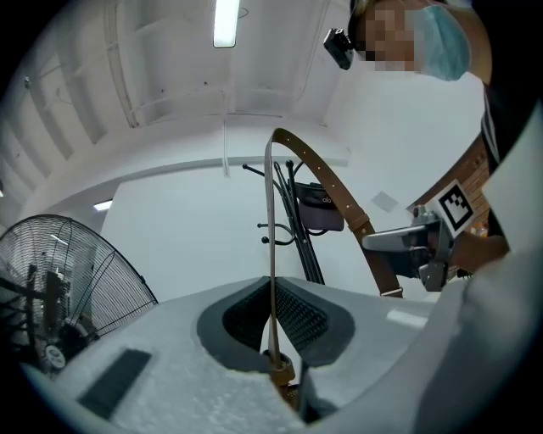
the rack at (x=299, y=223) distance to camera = 40.7 centimeters.
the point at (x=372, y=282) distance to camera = 64.0 centimeters.
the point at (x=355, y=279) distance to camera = 64.4 centimeters.
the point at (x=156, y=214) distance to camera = 67.5 centimeters.
